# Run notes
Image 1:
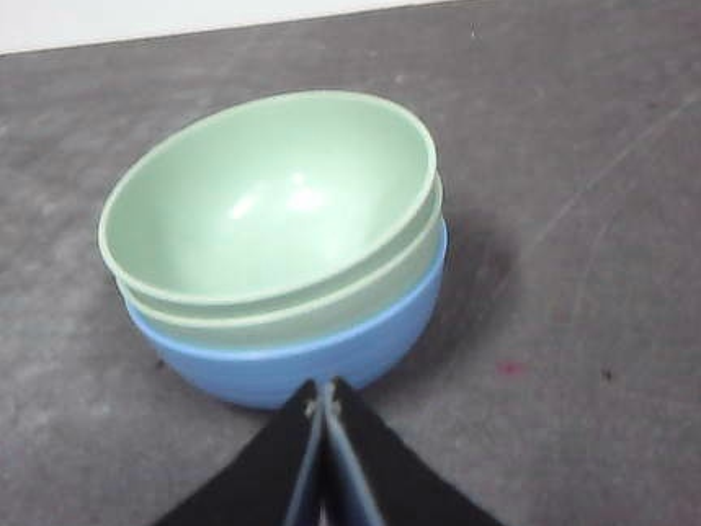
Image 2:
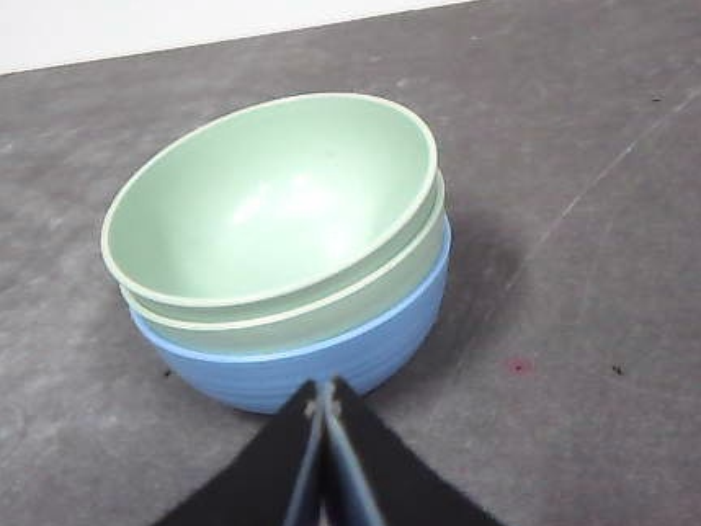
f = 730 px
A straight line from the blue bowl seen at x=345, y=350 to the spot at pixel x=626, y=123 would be 29 centimetres long.
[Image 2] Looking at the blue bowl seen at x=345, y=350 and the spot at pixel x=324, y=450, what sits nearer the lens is the spot at pixel x=324, y=450.
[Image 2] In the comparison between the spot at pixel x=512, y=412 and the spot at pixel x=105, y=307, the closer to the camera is the spot at pixel x=512, y=412.
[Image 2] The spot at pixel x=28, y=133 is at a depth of 66 centimetres.
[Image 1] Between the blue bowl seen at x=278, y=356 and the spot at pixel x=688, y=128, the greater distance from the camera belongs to the spot at pixel x=688, y=128.
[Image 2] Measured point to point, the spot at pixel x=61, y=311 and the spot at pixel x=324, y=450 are 33 centimetres apart.
